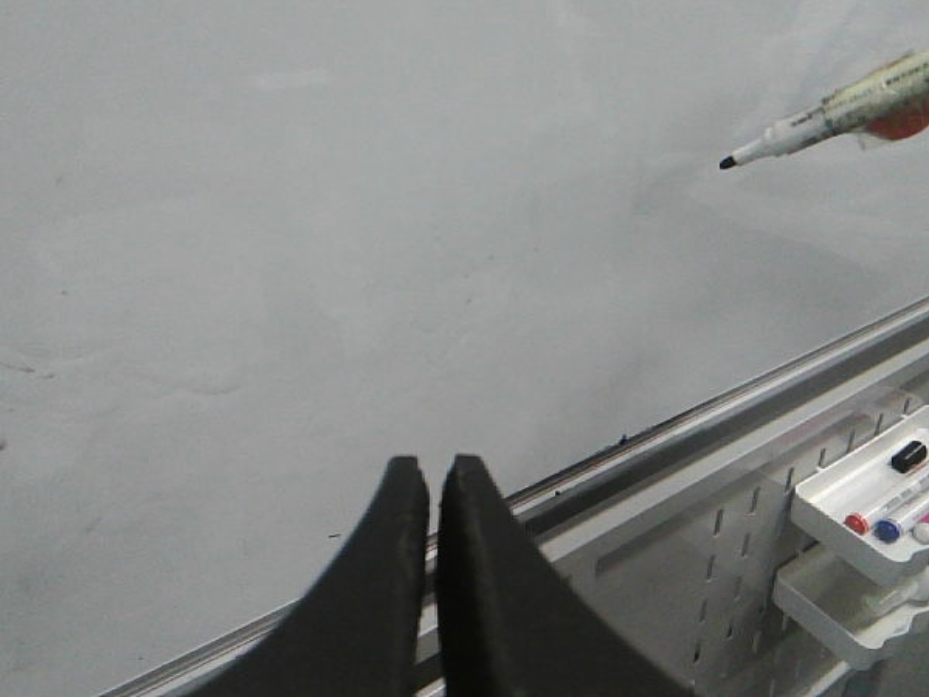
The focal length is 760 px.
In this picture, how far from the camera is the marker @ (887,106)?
Approximately 11.2 inches.
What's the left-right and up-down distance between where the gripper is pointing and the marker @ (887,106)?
Right by 6.7 inches; up by 1.4 inches.
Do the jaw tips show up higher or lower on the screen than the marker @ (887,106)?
Lower.
